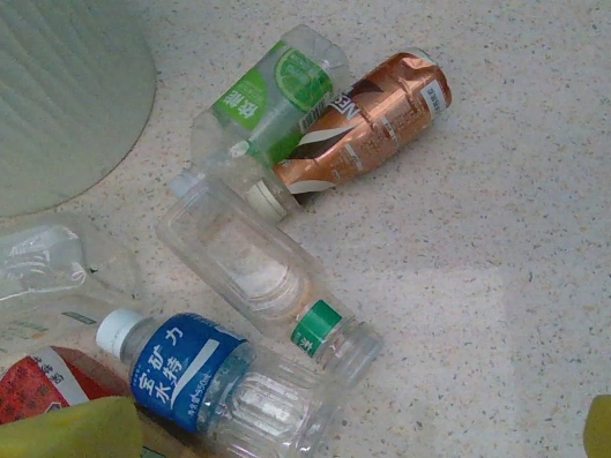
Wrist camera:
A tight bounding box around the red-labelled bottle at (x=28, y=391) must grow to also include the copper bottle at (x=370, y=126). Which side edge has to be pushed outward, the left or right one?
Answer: right
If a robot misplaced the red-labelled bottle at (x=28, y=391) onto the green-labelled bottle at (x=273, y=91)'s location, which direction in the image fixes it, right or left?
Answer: left
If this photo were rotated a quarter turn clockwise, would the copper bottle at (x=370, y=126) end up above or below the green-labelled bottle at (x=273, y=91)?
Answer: below
